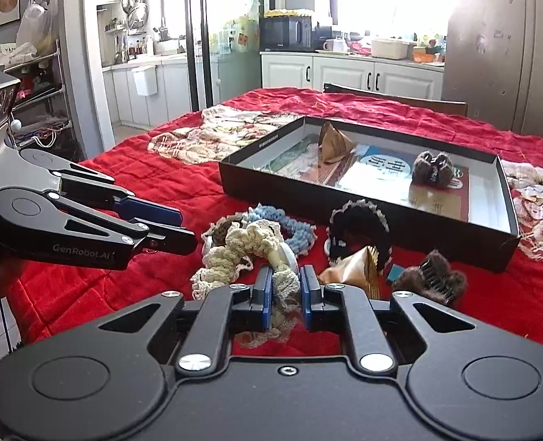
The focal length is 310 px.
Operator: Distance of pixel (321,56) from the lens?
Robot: 1.86 m.
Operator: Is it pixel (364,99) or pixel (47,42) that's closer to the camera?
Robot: Pixel (364,99).
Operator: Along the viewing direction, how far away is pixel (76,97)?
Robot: 1.21 m.
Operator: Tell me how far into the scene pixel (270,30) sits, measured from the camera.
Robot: 2.01 m.
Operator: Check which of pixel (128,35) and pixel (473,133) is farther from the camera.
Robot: Pixel (128,35).
